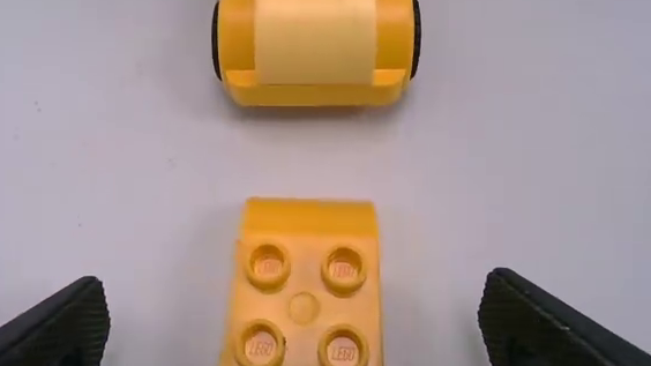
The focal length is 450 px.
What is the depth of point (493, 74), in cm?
15.3
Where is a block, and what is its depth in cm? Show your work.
Location: (302, 327)
Edge pixels: (230, 303), (380, 303)
Apparent span = 380 − 230 = 150 px
Real span ≈ 3.1 cm
Depth = focal length × real span ÷ apparent span = 450 × 3.1 ÷ 150 = 9.3 cm
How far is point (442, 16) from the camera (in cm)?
16.9
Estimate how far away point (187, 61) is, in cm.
16.2
